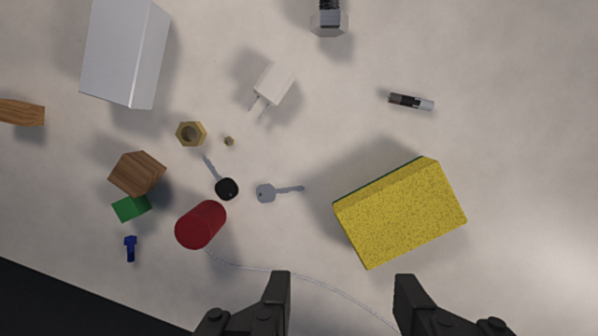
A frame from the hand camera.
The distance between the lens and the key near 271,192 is 305 millimeters.
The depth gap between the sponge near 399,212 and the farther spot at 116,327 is 375 millimeters.
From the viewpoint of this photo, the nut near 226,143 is 299 millimeters away.
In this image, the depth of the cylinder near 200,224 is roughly 266 millimeters.
